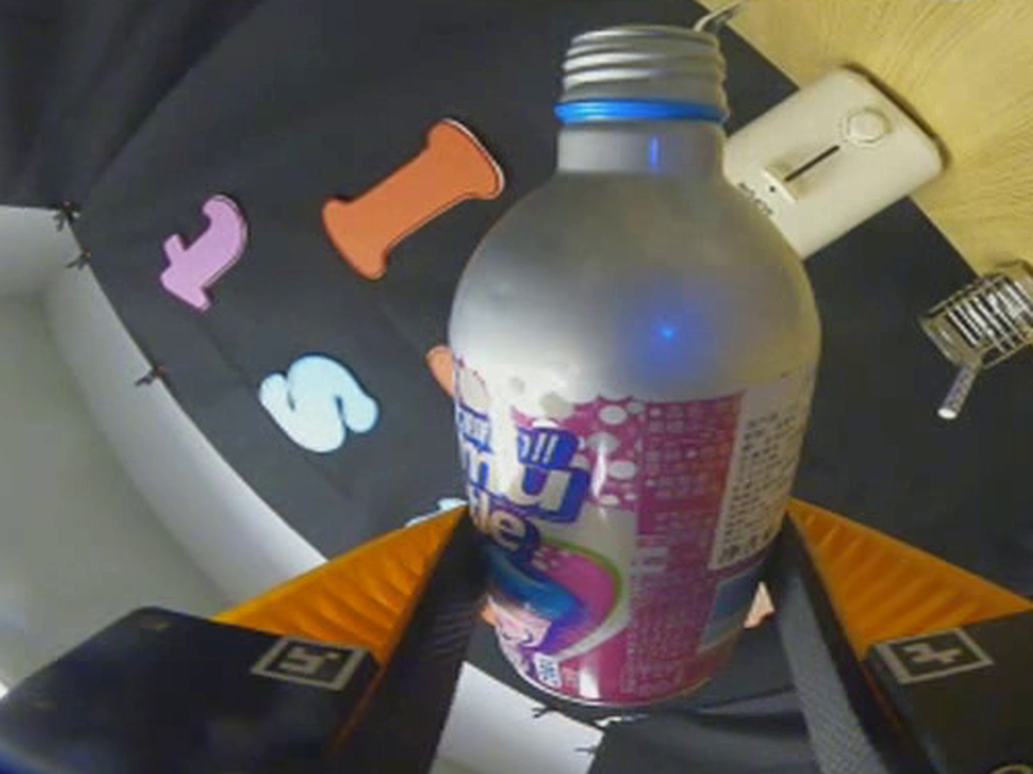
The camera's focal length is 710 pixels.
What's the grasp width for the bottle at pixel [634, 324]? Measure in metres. 0.057 meters
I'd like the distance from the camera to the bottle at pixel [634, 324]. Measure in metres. 0.095 meters
